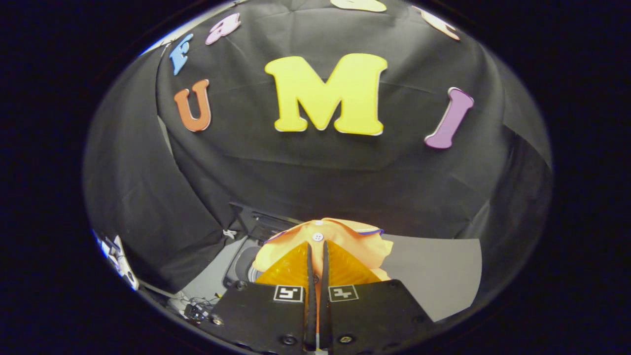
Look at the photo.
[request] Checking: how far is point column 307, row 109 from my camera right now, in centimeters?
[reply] around 46 centimeters
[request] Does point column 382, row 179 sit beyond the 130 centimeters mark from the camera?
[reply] no
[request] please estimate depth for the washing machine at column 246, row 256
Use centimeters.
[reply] around 48 centimeters
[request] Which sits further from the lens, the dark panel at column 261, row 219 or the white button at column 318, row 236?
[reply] the dark panel
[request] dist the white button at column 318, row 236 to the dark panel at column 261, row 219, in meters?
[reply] around 0.32 meters
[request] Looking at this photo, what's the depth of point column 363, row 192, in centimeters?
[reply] around 67 centimeters
